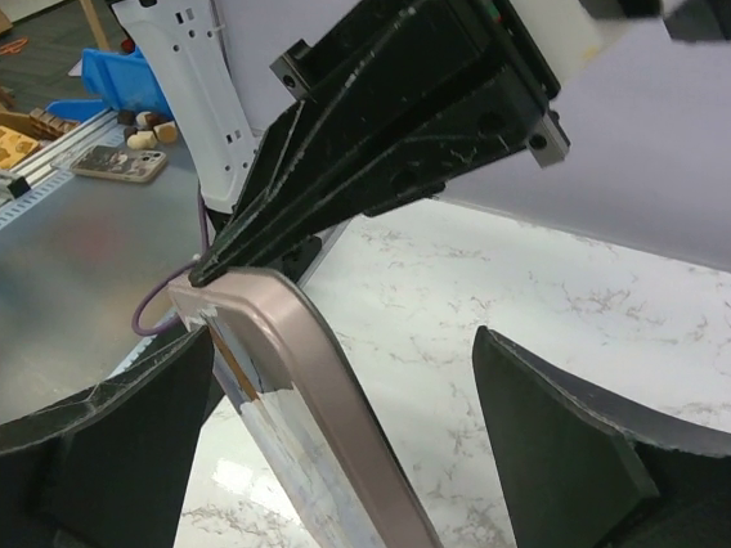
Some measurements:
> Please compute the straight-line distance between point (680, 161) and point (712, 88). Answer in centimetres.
9.2 centimetres
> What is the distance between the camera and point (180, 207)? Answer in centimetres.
73.1 centimetres
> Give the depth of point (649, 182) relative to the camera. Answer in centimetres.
64.7 centimetres
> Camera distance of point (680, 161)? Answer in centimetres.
61.4 centimetres
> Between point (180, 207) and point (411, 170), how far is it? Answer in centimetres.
63.8 centimetres
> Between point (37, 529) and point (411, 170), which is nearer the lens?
Point (37, 529)
